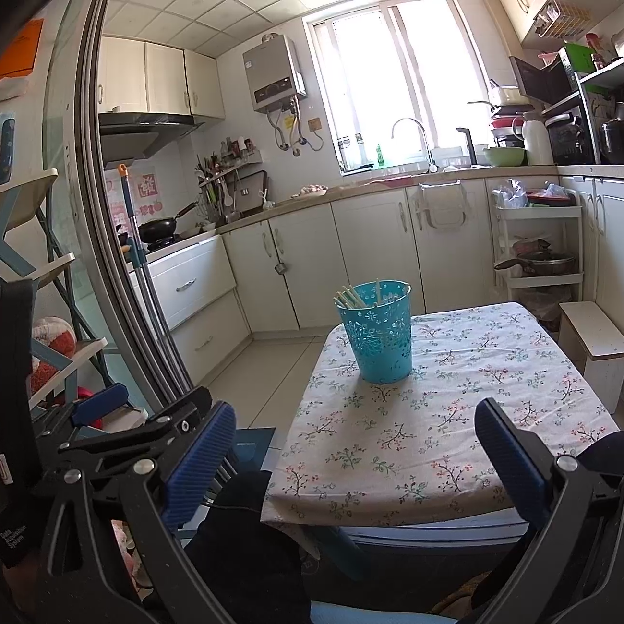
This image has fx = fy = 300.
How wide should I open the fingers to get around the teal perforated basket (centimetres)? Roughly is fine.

11

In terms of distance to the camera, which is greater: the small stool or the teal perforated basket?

small stool

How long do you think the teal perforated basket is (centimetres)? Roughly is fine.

19

